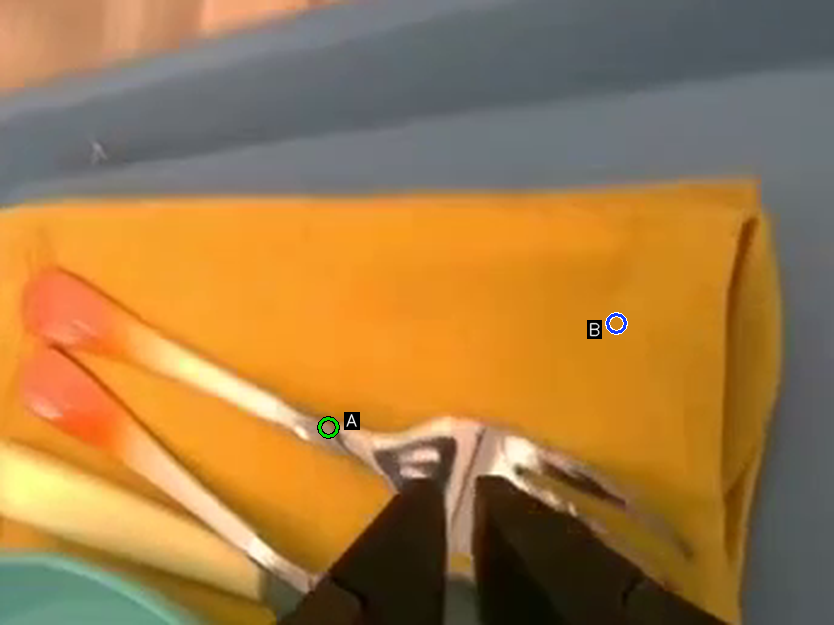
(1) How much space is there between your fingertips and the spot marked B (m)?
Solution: 0.044 m
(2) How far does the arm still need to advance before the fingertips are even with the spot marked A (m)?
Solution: 0.058 m
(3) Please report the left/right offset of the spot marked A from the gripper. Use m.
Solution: left by 0.021 m
